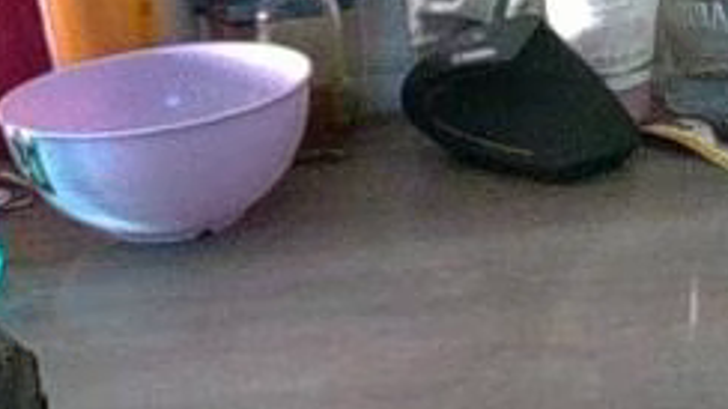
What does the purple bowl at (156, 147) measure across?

Roughly 11.7 cm.

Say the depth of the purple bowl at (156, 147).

47.5 cm.

